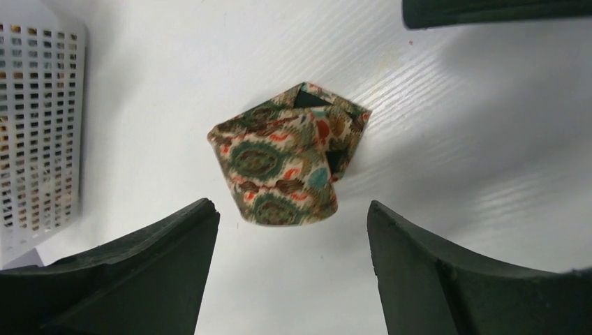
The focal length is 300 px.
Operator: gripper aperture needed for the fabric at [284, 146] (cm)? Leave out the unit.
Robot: 10.4
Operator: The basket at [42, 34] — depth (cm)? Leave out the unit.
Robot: 29.7
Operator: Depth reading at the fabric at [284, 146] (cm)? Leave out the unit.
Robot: 17.4
